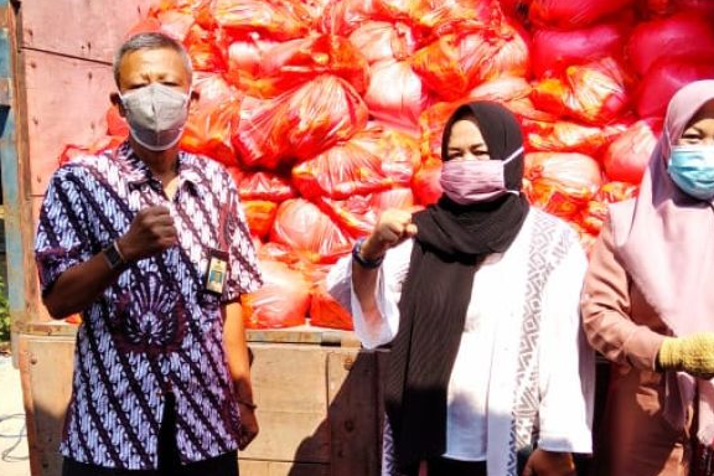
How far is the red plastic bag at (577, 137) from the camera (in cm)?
334.8
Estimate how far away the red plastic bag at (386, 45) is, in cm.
366.6
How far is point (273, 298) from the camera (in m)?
3.11
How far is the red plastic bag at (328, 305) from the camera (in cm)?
311.3
